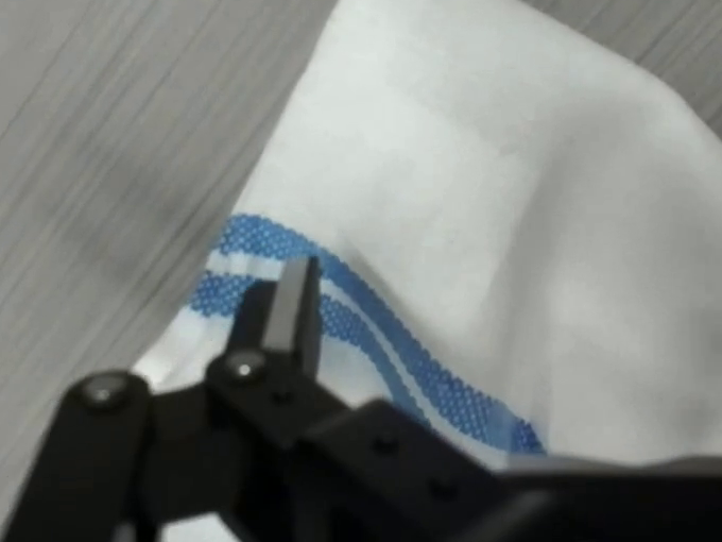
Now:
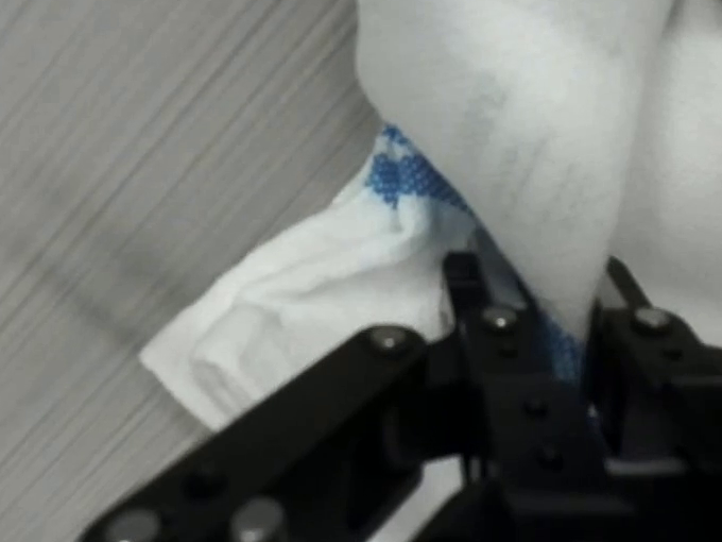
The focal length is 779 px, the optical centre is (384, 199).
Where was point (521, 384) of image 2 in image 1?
on the gripper
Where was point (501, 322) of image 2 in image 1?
on the gripper
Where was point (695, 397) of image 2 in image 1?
on the gripper
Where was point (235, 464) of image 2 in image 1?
on the gripper
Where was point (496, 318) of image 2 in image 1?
on the gripper
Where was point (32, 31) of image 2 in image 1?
out of view
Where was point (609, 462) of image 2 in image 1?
on the gripper
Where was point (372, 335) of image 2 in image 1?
on the gripper
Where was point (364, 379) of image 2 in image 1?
on the gripper
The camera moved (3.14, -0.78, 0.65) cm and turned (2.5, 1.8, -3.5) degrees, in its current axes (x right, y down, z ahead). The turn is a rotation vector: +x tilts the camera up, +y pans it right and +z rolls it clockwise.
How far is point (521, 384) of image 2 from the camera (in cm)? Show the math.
In image 1: it moves with the camera, so can't triangulate
Depth ≈ 10.5 cm
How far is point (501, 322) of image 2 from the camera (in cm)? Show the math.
In image 1: it moves with the camera, so can't triangulate
Depth ≈ 12.8 cm
